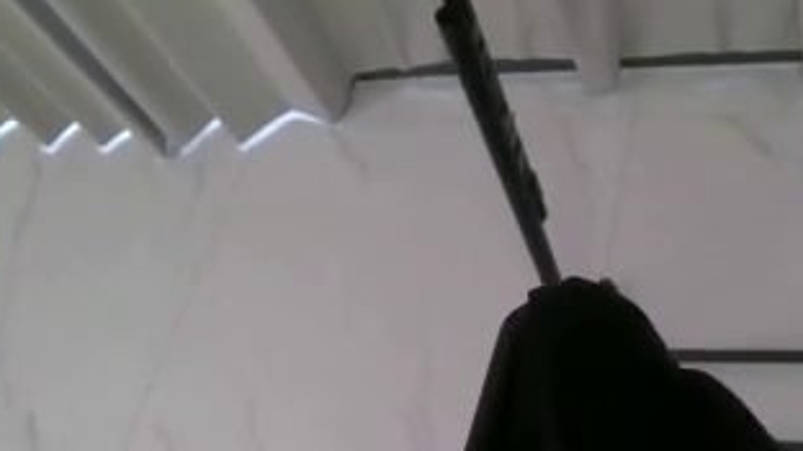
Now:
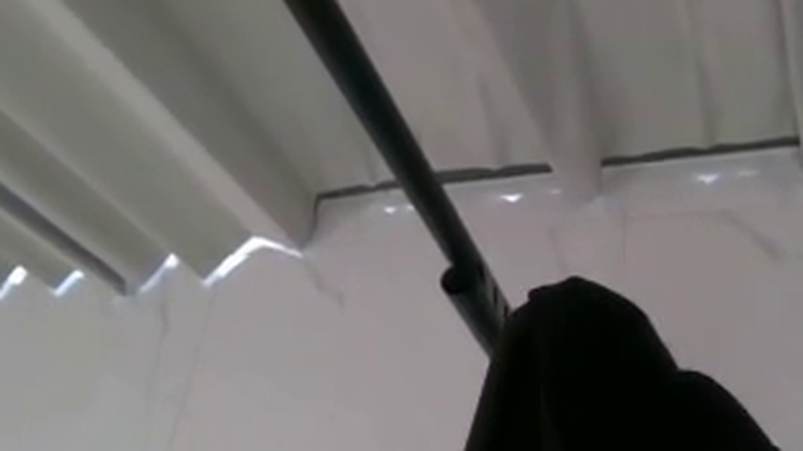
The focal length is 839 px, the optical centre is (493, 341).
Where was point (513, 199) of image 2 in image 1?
[532, 90]
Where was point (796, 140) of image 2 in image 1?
[800, 54]
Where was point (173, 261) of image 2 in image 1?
[216, 126]
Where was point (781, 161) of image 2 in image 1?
[785, 73]
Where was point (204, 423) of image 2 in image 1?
[227, 268]
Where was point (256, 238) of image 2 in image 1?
[293, 110]
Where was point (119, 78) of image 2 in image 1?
out of view
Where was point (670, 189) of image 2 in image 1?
[679, 94]
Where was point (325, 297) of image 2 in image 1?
[350, 167]
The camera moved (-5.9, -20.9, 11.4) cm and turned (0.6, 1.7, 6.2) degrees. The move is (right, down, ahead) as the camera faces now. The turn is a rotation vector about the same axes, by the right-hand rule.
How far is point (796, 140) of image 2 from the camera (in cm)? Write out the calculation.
Match in image 1: (800, 54)
Lens distortion: small
With the camera's turn undone = (800, 54) rotated by (-0.6, -1.7, -6.2) degrees = (739, 37)
Shift in y = 37 - 140 = -103 px
Pixels from centre = 37 - 341 = -304 px
Depth = (focal length * move down - pixels from centre * move ahead) / shift = (839 * (-20.9) - (-304) * 11.4) / (-103) = (-17535.1 - (-3465.6)) / (-103) = -14069.5 / (-103) = 136.6 cm
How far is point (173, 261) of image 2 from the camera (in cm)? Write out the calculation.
Match in image 1: (216, 126)
Lens distortion: small
With the camera's turn undone = (216, 126) rotated by (-0.6, -1.7, -6.2) degrees = (167, 166)
Shift in y = 166 - 261 = -95 px
Pixels from centre = 166 - 341 = -175 px
Depth = (focal length * move down - pixels from centre * move ahead) / shift = (839 * (-20.9) - (-175) * 11.4) / (-95) = (-17535.1 - (-1995)) / (-95) = -15540.1 / (-95) = 163.6 cm
